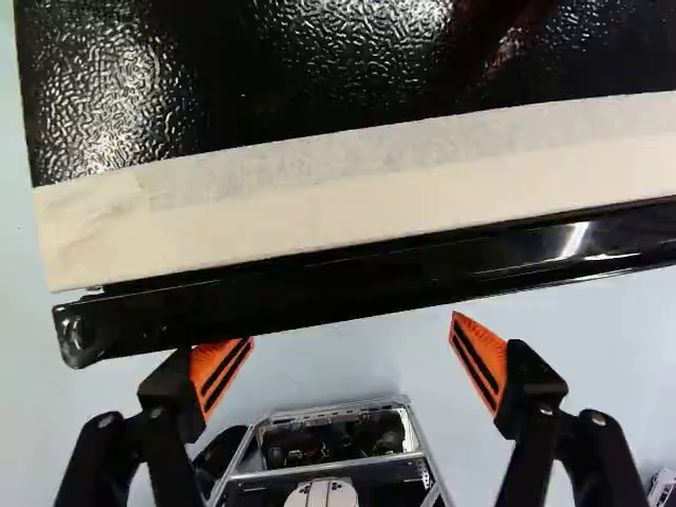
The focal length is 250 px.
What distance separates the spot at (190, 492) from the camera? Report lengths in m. 0.076 m.
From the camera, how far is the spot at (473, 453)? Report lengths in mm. 960 mm.
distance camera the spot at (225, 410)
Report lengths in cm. 94.8 cm.
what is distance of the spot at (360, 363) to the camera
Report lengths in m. 0.936 m.
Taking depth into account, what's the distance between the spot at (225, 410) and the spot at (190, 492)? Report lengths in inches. 42.4 in.
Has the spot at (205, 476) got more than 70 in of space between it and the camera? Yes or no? No.
